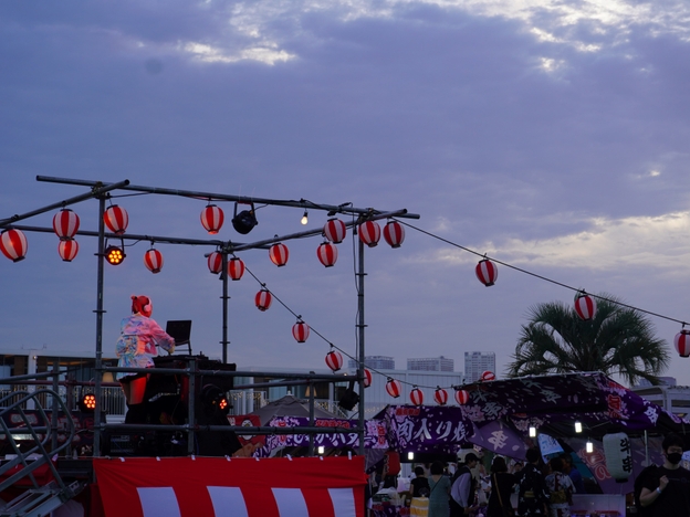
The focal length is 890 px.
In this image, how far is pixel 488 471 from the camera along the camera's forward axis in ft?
76.2

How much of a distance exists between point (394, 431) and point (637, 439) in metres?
4.57

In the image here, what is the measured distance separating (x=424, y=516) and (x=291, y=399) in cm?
619

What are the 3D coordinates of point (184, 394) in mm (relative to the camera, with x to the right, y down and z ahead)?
(-1842, 1563, 10147)

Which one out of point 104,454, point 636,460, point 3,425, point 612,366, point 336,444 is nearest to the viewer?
point 3,425

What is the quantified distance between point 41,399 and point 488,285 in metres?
14.5

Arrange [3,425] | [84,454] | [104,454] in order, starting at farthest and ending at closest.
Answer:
[84,454] → [104,454] → [3,425]

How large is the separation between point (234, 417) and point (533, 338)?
1136cm

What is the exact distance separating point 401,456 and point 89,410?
11.3 meters

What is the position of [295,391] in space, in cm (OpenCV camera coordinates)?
(-193, 524, 3487)

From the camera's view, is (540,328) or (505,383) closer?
(505,383)

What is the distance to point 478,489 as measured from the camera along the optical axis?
16059 mm

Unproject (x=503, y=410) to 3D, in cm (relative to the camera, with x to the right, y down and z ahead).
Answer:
(268, 257, 1501)

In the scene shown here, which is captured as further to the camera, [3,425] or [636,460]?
[636,460]

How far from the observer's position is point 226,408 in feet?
34.1

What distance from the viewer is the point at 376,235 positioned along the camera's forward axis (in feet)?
37.4

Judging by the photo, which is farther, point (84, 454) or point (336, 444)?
point (336, 444)

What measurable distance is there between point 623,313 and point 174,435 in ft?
52.0

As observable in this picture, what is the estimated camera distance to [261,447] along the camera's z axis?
1829 cm

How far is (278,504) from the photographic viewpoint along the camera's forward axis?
940cm

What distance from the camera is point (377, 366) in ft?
176

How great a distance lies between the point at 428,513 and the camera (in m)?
13.1

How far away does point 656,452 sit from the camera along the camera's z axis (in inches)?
581
